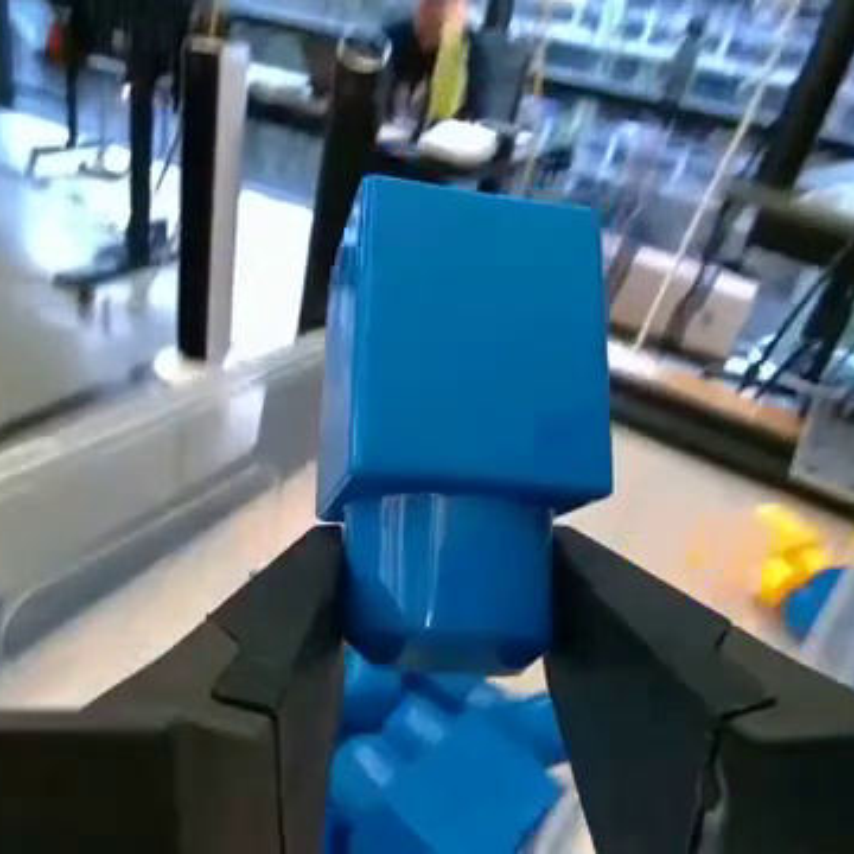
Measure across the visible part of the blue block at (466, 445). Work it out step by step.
True span ≈ 5.9 cm
Edge pixels: (454, 668), (481, 194)
Span in pixels = √((481 − 454)² + (668 − 194)²) = 475 px
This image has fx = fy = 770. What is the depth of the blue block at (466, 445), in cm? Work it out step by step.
Distance = focal length × true span / span in pixels = 770 × 5.9 / 475 = 9.6 cm
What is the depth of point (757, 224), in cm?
89.2
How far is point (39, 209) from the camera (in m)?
3.362
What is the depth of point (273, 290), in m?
2.927
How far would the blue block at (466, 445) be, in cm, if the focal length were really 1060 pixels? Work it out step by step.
Distance = focal length × true span / span in pixels = 1060 × 5.9 / 475 = 13.2 cm
